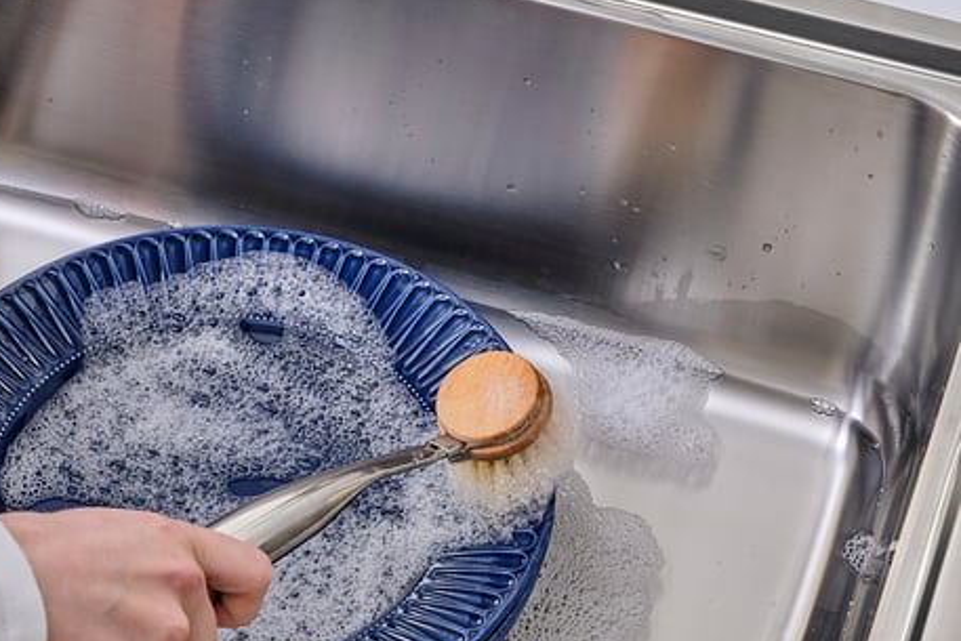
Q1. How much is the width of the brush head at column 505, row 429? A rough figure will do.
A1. 2 inches

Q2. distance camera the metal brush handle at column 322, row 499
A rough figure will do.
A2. 43 inches

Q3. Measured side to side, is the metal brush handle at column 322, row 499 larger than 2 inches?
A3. No

